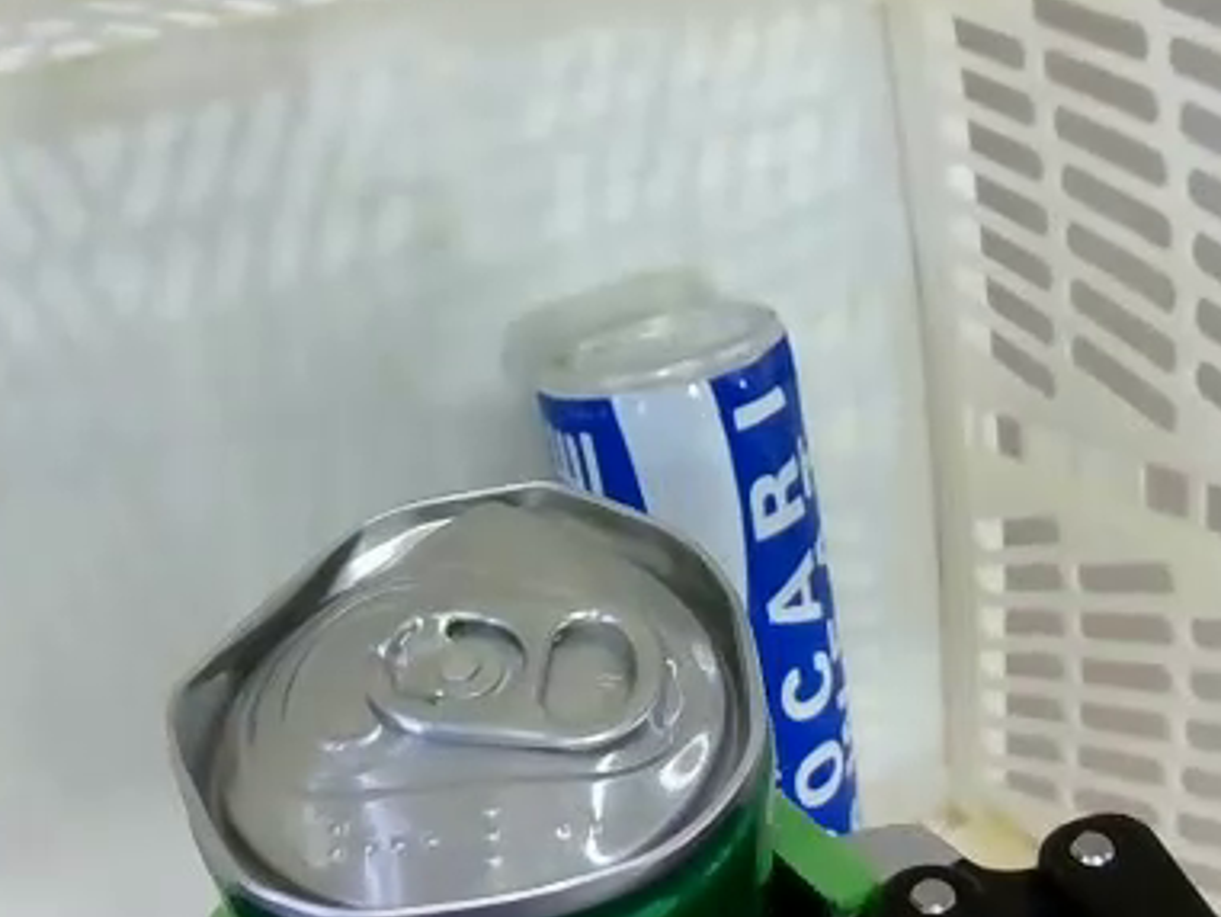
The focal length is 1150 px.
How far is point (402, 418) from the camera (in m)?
0.244
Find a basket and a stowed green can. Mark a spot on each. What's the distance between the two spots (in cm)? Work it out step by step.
Basket: pixel (36, 94), depth ~ 20.9 cm
Stowed green can: pixel (472, 764), depth ~ 9.9 cm
Difference in the image plane ~ 13.5 cm
Depth difference = 20.9 - 9.9 = 11.0 cm
Distance = sqrt(difference in the image plane**2 + depth difference**2) = sqrt(13.5**2 + 11.0**2) = 17.4 cm
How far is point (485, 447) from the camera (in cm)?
25.0
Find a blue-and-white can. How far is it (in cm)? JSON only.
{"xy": [671, 405], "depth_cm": 21.3}
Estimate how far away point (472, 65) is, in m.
0.227
